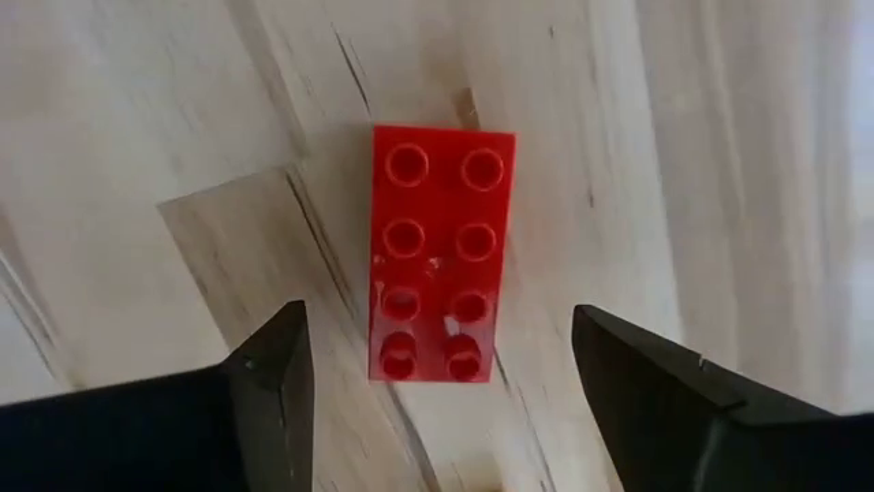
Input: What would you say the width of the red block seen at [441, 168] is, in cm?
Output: 3.0 cm.
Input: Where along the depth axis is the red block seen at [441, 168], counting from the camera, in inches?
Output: 3.8 in.
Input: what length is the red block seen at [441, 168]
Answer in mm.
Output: 60 mm.
